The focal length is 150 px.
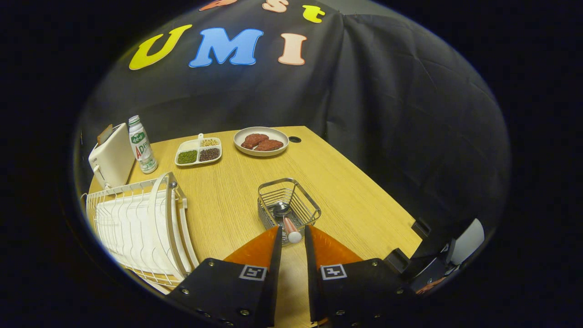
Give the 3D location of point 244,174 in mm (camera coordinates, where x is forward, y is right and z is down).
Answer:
(365, -130, 13)

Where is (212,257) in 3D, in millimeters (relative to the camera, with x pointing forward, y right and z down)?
(178, -137, 167)

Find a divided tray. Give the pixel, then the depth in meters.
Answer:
[198, 151], 0.389 meters

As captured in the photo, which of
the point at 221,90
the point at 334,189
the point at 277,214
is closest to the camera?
the point at 277,214

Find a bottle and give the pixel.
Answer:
(142, 145)

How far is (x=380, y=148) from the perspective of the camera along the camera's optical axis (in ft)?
2.58

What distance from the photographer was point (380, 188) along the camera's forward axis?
0.41 m

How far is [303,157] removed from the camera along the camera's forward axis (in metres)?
0.48

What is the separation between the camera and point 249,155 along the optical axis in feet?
1.44

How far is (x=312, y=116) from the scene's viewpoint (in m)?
0.92

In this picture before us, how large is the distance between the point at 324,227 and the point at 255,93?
2.465 ft

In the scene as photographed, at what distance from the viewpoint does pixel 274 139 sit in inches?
21.03

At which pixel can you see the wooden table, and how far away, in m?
(227,200), 0.288 m

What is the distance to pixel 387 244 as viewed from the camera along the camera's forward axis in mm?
245

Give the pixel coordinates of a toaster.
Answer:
(111, 157)

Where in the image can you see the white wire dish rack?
(136, 223)

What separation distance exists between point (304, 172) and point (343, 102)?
716mm

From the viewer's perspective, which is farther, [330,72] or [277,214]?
[330,72]

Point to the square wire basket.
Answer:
(288, 207)

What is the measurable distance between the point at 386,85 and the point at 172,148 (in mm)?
1078

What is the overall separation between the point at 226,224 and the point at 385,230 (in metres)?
0.35

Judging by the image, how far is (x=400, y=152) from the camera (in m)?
0.68

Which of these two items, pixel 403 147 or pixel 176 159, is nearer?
pixel 176 159
